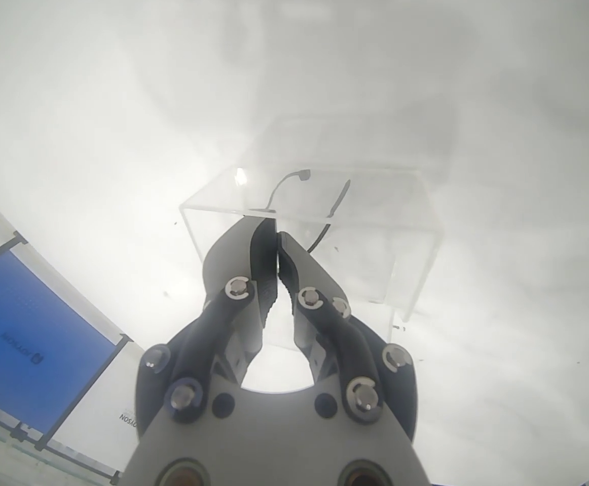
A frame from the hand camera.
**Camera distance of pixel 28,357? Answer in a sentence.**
Along the camera's viewing axis, pixel 28,357 is 1846 millimeters out.

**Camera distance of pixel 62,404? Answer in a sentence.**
Along the camera's viewing axis, pixel 62,404 is 2002 millimeters out.

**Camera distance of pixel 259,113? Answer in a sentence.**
Along the camera's viewing axis, pixel 259,113 is 106 millimeters out.

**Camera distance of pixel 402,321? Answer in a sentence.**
Along the camera's viewing axis, pixel 402,321 is 167 millimeters out.

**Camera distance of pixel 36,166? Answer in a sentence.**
Along the camera's viewing axis, pixel 36,166 is 173 millimeters out.

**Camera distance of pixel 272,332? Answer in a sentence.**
Along the camera's viewing axis, pixel 272,332 is 229 millimeters out.

